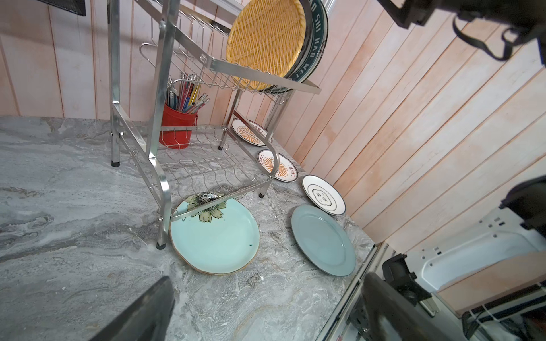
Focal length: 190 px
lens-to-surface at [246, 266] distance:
41 centimeters
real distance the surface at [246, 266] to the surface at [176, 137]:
39 centimeters
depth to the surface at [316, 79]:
86 centimeters
